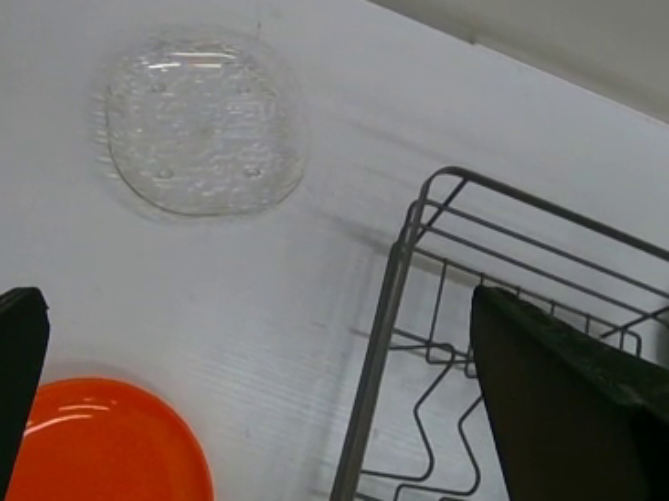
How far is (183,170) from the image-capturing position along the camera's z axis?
493mm

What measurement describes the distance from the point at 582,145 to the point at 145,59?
36.9 centimetres

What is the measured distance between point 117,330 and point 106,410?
5.2 centimetres

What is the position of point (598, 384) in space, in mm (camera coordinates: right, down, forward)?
(34, 17, 95)

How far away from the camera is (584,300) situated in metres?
0.577

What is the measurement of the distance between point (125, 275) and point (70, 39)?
176mm

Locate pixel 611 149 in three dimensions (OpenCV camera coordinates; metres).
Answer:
(0.237, -0.088, 0.630)

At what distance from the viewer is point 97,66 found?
0.491 m

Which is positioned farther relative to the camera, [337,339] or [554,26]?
[554,26]

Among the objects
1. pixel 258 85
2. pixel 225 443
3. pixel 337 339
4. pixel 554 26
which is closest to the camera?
pixel 225 443

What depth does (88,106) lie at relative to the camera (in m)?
0.482

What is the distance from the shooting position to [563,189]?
0.601 meters

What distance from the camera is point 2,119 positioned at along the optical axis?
459mm

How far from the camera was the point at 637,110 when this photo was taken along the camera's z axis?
2.141ft

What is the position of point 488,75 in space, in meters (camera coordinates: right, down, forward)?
(0.129, -0.147, 0.607)

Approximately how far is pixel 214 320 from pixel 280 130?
151 millimetres

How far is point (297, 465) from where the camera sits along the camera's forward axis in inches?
18.37

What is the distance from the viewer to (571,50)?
611 millimetres

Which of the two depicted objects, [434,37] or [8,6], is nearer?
[8,6]

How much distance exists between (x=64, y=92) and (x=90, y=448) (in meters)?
0.239

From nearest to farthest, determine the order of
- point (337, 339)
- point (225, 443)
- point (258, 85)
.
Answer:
point (225, 443), point (337, 339), point (258, 85)

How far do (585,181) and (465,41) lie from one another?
0.511 feet

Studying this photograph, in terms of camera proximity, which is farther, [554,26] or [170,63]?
[554,26]
